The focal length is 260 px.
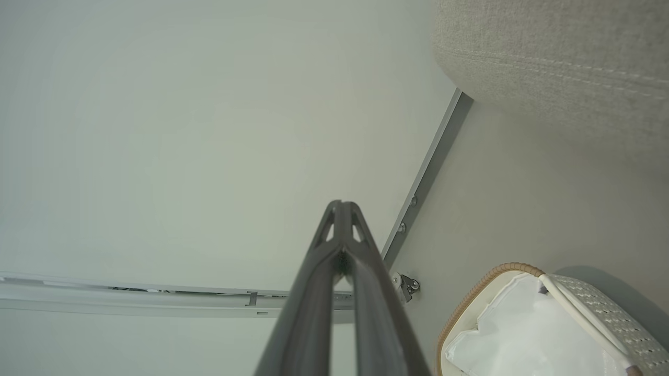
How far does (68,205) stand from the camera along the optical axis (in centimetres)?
59.4

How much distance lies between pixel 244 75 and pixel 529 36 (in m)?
0.51

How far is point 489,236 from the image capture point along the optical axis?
0.56m

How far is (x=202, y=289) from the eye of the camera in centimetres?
81.9

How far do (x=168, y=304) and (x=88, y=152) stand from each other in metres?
0.47

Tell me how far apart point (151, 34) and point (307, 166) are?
1.361 feet

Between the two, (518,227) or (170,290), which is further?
(170,290)

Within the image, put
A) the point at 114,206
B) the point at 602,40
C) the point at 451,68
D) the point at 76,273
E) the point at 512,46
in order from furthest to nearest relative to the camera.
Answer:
the point at 76,273 > the point at 114,206 > the point at 451,68 > the point at 512,46 > the point at 602,40

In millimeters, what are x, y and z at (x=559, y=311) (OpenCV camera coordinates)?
(327, 181, 357)

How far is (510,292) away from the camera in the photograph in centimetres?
39.1

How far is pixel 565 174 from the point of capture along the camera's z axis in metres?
0.43

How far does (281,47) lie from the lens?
52.5 cm

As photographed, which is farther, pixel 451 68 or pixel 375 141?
pixel 375 141

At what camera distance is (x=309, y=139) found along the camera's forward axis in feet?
2.07

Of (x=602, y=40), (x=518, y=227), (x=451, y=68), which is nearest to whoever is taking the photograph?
(x=602, y=40)

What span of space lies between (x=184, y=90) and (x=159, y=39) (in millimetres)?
98

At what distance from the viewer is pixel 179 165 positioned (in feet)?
1.98

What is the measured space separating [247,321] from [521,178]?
2.574ft

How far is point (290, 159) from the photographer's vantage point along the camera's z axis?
2.138ft

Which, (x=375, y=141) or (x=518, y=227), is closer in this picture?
(x=518, y=227)

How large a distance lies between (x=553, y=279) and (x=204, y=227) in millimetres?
744

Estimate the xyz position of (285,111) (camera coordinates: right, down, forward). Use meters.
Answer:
(-0.113, -0.176, 0.591)

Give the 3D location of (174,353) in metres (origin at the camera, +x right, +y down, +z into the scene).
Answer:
(-0.403, 0.420, 0.627)
